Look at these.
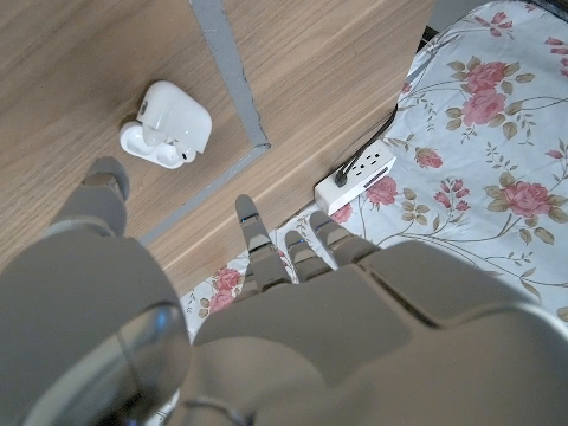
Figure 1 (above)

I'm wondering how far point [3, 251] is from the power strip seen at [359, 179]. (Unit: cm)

47.4

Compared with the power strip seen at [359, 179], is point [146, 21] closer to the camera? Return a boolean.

true

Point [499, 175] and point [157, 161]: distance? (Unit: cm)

55.2

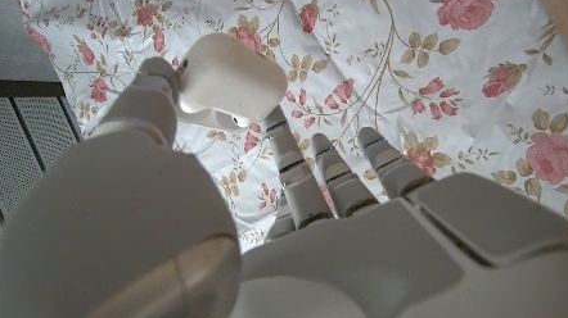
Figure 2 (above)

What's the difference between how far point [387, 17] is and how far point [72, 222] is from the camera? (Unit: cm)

36.2

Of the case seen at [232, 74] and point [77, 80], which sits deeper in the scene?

point [77, 80]

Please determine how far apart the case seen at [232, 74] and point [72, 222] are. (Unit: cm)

8.3

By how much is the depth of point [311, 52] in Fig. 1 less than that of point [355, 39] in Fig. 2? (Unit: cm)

19.4

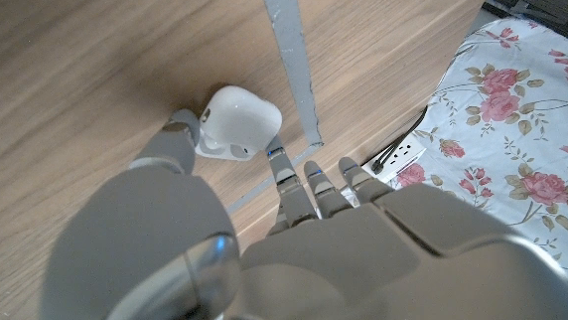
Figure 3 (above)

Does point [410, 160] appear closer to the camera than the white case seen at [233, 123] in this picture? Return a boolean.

false

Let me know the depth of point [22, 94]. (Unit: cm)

8.8

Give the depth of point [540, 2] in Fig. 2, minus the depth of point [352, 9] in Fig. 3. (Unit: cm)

19.0

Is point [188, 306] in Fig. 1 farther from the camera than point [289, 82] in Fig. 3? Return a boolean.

true

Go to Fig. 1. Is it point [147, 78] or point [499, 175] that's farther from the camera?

point [499, 175]

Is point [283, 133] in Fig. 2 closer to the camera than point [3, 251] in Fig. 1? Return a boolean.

true

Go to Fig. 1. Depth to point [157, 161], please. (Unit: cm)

19.3

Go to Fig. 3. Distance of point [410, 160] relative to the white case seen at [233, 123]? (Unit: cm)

42.4

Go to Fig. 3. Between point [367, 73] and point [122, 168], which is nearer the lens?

point [122, 168]

